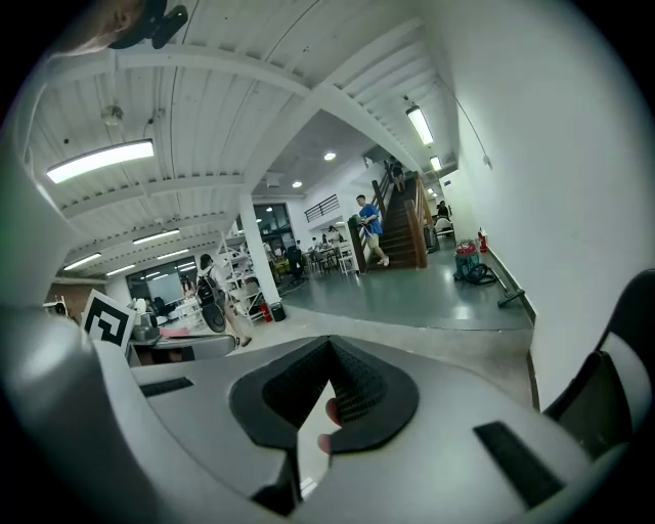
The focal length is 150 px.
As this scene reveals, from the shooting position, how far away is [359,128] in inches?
72.56

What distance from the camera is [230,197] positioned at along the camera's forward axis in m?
3.143

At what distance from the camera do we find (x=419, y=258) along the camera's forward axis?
2.703 metres

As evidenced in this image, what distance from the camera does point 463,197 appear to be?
3.344 meters

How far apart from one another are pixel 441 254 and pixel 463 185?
2.167 metres

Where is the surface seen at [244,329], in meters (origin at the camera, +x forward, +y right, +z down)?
(2.803, -1.793, 1.452)

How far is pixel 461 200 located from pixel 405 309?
4.078m

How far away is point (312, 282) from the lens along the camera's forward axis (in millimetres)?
4106

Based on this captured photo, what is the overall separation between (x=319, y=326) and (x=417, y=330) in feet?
4.562

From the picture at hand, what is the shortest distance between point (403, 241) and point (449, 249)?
123.8 cm

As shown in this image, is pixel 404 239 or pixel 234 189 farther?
pixel 404 239

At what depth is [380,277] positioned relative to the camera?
289.1 cm

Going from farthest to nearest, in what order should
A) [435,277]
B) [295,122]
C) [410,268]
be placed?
[410,268] > [435,277] > [295,122]

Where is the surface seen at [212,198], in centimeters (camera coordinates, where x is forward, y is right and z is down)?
(284.1, -265.0, -136.5)

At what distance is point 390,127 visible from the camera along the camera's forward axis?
213.1 cm

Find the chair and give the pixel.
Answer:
[614, 374]

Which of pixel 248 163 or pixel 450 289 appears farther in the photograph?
pixel 248 163

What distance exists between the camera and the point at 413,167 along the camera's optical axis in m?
3.719
